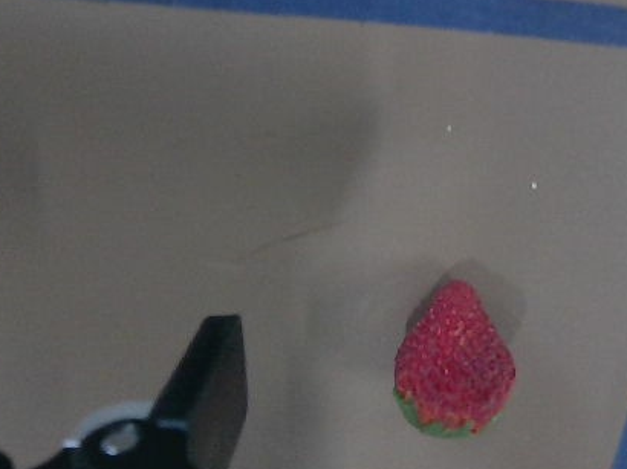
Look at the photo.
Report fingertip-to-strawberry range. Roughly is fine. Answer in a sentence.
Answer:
Distance from the claw tips to the strawberry is estimated at 2 centimetres.
